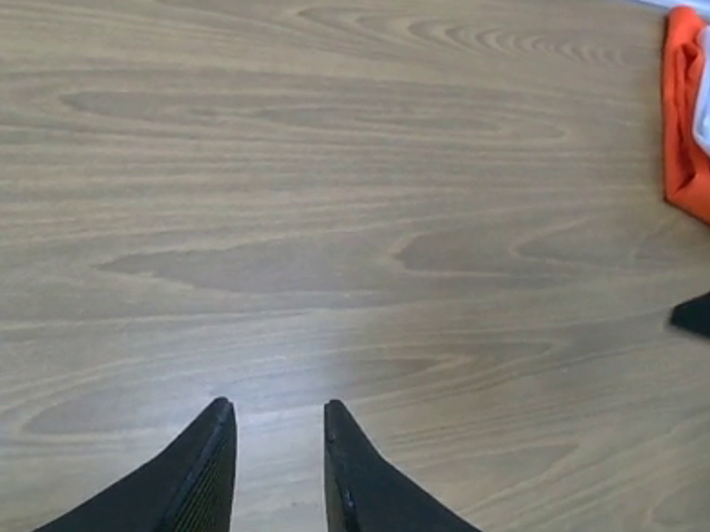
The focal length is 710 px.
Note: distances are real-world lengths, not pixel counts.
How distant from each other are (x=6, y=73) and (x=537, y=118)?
1.277 ft

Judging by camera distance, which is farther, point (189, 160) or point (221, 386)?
point (189, 160)

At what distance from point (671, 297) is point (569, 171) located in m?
0.140

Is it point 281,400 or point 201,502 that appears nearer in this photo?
point 201,502

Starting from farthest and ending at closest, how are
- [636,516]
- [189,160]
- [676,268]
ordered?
1. [676,268]
2. [636,516]
3. [189,160]

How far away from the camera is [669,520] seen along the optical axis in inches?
20.80

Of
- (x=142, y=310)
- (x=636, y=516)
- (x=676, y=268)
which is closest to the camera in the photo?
(x=142, y=310)

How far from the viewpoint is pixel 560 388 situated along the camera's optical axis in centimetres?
50.9

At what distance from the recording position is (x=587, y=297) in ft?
1.810

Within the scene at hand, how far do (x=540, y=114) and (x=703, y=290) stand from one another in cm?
21.5

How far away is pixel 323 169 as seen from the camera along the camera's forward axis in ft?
1.491

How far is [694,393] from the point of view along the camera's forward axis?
586 mm

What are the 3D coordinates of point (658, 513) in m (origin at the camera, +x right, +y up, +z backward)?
(0.225, -0.184, -0.525)

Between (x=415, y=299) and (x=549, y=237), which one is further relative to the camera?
(x=549, y=237)

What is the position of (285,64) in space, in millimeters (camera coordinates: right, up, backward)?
(-45, 128, -464)

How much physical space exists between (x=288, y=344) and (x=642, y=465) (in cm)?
29.9

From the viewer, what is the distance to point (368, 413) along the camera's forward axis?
41.9cm

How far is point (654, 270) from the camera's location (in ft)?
1.983

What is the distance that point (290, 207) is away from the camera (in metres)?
0.433

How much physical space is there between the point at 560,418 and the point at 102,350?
12.53 inches

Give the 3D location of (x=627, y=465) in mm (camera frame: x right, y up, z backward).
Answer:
(200, -147, -522)

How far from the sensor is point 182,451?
0.361ft

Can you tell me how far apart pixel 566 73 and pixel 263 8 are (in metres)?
0.278
